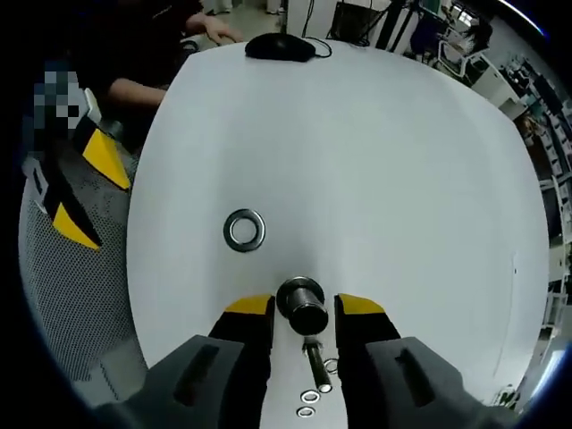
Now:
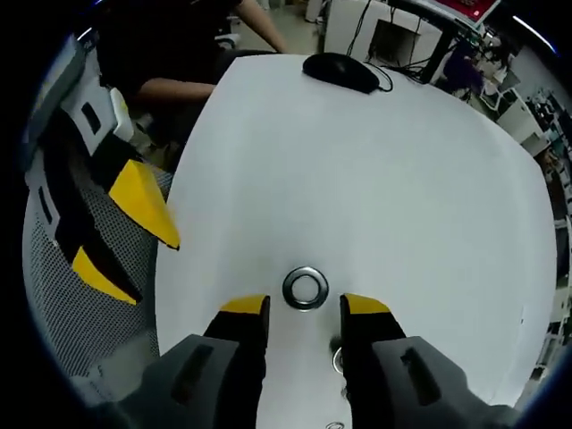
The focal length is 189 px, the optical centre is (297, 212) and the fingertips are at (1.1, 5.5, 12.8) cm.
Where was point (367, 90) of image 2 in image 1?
[305, 59]
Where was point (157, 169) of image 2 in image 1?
[122, 148]
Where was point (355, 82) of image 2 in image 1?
[294, 55]
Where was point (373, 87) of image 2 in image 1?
[310, 55]
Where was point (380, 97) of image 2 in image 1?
[320, 65]
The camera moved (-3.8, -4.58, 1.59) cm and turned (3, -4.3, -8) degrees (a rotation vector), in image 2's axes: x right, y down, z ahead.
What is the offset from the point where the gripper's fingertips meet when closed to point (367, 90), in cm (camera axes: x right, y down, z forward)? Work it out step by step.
Same point in image 1: (305, 59)
Lens distortion: too large to triangulate
Estimated depth ≈ 20.9 cm
Right of the camera ≈ 9.8 cm
Down from the camera ≈ -17.0 cm
Offset = (right, down, depth) - fingertips = (9.8, -17.0, 20.9) - (1.1, 5.5, 12.8) = (8.7, -22.5, 8.1) cm
Would closing now pinch that exact spot? no
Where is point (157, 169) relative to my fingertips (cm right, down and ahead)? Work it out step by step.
Same point in image 1: (122, 148)
Lens distortion: too large to triangulate
Estimated depth ≈ 16.2 cm
Right of the camera ≈ -15.4 cm
Down from the camera ≈ -4.8 cm
Offset = (right, down, depth) - fingertips = (-15.4, -4.8, 16.2) - (1.1, 5.5, 12.8) = (-16.5, -10.3, 3.4) cm
Would closing now pinch that exact spot? no
